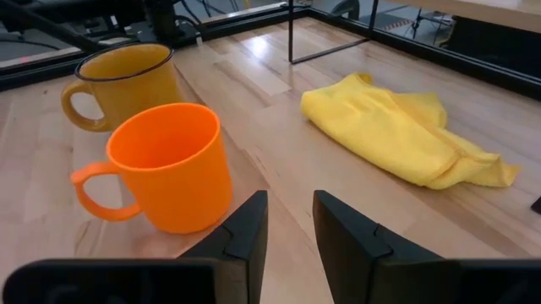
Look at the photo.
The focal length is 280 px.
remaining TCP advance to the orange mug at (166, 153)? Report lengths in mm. 143 millimeters
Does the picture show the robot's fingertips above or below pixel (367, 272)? above
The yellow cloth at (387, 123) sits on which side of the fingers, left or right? right
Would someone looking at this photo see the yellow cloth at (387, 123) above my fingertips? yes
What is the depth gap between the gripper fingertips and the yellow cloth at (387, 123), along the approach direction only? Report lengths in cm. 19.7 centimeters
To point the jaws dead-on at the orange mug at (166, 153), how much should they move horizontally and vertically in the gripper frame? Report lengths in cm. left 10.6 centimeters, down 3.4 centimeters
